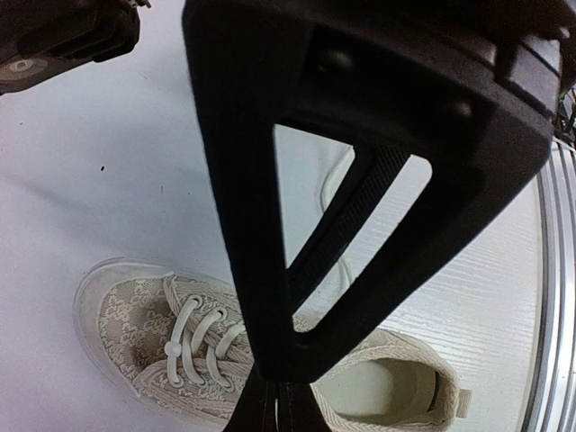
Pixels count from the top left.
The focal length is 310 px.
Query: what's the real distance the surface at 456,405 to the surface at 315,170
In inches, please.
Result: 7.9 inches.
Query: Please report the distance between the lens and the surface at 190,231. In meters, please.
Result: 0.229 meters.
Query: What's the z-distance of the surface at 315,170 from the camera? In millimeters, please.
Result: 256 millimeters.
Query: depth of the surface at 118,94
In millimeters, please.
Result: 282 millimeters.
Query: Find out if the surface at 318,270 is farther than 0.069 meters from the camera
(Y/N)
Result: Y.
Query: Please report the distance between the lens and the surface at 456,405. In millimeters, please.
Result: 110 millimeters.
